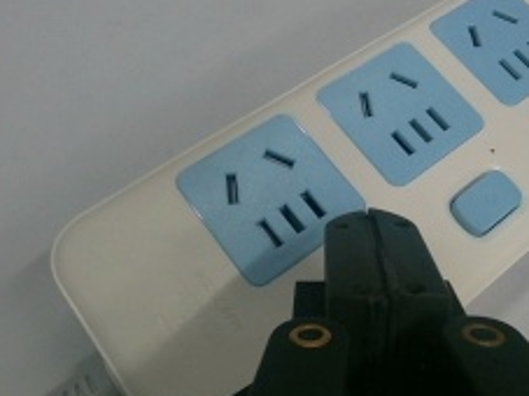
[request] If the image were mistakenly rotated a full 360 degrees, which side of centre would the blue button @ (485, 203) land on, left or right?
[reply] right
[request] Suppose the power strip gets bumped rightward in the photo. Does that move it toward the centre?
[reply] no
